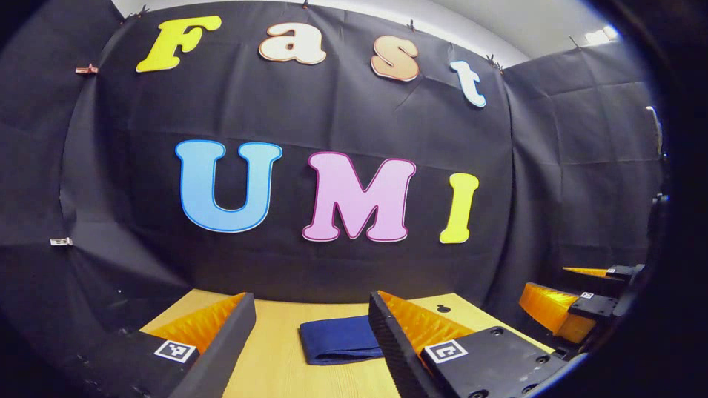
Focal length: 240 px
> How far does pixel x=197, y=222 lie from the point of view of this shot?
Pixel x=197, y=222 sits about 60.9 centimeters away.
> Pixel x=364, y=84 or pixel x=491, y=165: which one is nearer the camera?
It looks like pixel x=364, y=84 is nearer.
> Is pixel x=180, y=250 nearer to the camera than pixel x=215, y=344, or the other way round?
Pixel x=215, y=344 is nearer.
